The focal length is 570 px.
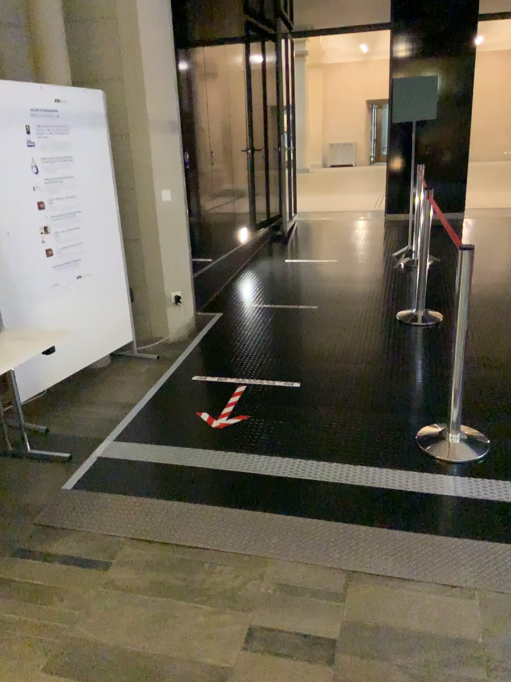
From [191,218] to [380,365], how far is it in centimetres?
213

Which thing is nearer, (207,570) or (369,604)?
(369,604)

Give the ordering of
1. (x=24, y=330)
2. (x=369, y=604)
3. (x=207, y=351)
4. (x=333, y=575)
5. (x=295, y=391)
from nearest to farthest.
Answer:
(x=369, y=604) < (x=333, y=575) < (x=24, y=330) < (x=295, y=391) < (x=207, y=351)

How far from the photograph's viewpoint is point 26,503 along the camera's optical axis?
8.66ft

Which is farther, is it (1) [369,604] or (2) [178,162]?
(2) [178,162]

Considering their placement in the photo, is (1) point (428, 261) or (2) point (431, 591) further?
(1) point (428, 261)

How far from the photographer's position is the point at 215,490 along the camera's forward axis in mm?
2641

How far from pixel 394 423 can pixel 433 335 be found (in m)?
1.32

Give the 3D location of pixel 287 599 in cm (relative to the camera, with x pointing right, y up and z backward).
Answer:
(12, -94, -201)

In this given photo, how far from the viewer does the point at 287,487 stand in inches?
104

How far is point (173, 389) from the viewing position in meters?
3.63

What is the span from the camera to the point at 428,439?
290cm

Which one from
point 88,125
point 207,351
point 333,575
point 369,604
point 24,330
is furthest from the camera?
point 207,351

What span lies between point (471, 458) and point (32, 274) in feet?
8.60

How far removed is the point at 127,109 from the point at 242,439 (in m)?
2.64

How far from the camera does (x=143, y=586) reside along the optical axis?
2.10 meters

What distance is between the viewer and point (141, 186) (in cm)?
436

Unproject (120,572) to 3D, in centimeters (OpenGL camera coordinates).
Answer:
(-52, -92, -217)

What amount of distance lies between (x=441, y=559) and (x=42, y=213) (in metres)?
2.82

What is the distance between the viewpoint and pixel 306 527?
237 centimetres

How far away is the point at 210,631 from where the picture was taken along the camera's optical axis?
1891 mm

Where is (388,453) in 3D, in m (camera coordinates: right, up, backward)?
(0.67, -0.60, -2.83)

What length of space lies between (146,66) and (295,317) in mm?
2222
